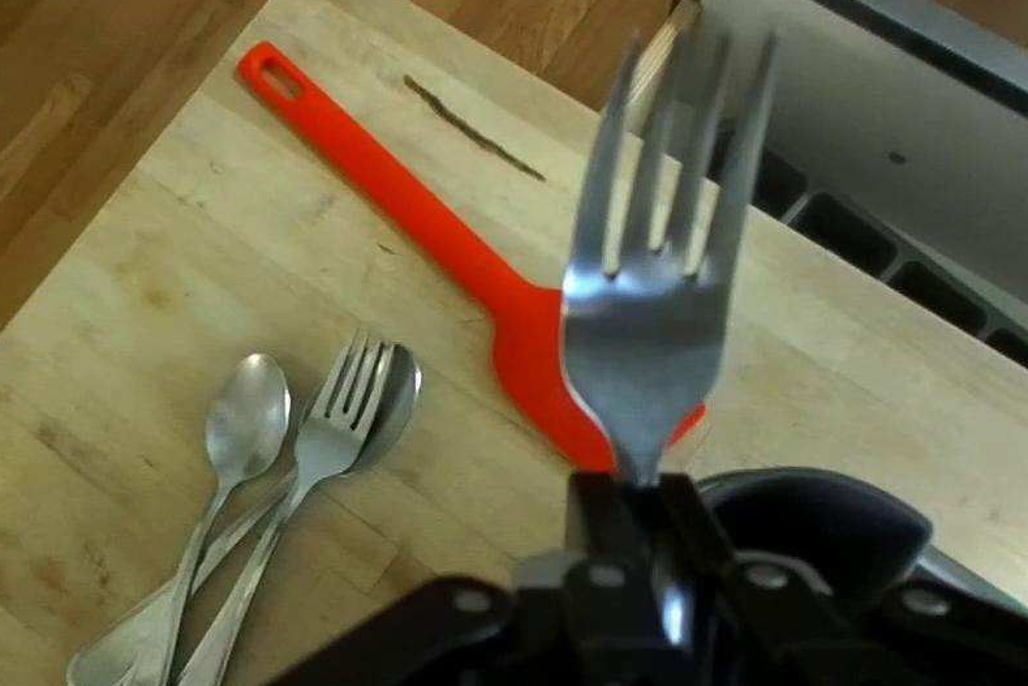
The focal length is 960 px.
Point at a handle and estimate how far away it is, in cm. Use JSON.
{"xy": [267, 71], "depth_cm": 44.3}
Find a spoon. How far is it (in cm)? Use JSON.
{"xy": [250, 407], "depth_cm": 39.8}
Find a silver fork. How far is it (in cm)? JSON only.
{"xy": [644, 312], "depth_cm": 15.7}
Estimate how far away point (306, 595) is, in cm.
39.5
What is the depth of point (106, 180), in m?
1.44
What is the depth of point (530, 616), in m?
0.13
